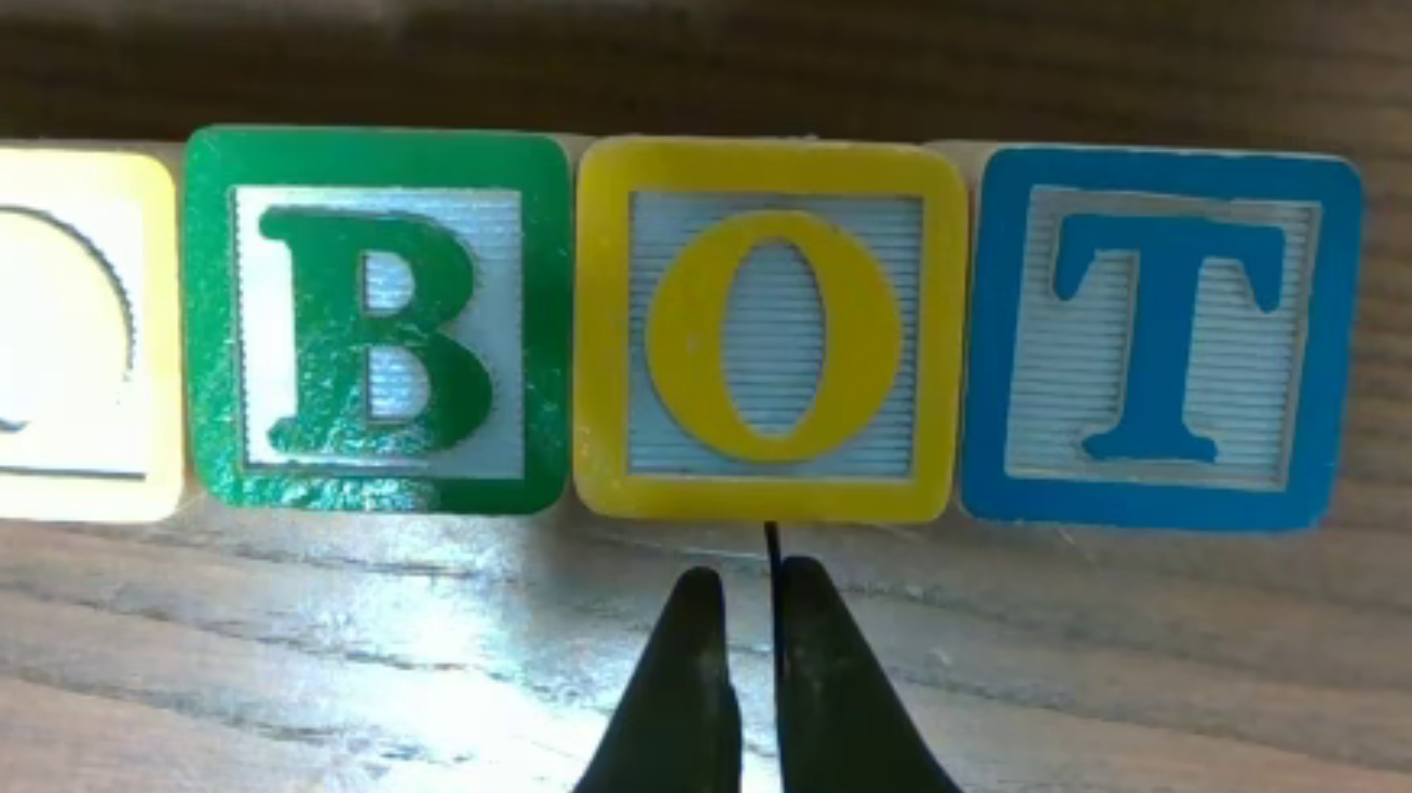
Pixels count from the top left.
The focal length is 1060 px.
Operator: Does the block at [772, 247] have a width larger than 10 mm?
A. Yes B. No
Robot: A
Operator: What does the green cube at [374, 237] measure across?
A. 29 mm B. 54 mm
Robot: A
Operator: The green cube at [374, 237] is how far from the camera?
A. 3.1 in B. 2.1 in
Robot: A
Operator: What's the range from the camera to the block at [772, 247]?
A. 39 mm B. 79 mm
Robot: B
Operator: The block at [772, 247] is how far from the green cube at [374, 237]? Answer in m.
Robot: 0.030 m
